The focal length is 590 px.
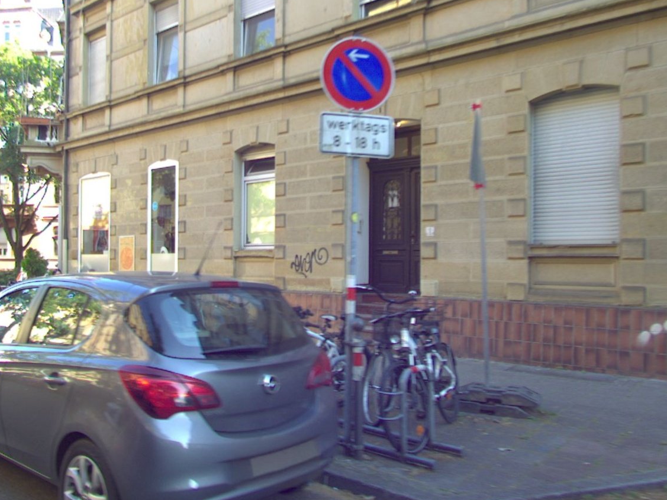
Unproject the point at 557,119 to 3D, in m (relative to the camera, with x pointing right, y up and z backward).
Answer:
(3.05, 1.77, -8.89)

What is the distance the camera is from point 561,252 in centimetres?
869

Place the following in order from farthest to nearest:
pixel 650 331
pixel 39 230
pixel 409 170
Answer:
pixel 39 230 > pixel 409 170 > pixel 650 331

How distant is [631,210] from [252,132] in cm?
660

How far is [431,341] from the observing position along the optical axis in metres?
5.37

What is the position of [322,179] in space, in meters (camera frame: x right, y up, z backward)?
(-0.22, 1.24, -10.78)

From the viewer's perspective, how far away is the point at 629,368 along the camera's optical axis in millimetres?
7993

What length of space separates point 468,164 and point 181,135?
6.61m

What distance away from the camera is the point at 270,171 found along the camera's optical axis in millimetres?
11822

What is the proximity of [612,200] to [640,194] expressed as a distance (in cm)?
42

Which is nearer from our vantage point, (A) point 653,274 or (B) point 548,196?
(A) point 653,274

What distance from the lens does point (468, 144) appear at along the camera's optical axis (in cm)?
921

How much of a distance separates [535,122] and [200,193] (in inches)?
265

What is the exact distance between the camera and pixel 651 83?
26.7 ft

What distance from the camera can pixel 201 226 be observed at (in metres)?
12.5

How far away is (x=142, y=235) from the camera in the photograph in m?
13.6

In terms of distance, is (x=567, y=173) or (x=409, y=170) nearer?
(x=567, y=173)

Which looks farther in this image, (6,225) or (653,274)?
(6,225)

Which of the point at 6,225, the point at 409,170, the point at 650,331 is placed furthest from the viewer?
the point at 6,225

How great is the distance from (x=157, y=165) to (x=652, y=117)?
31.5ft

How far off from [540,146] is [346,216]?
319cm

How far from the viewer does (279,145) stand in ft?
37.2

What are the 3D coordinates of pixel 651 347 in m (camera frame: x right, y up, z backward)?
(3.74, -1.14, -7.85)
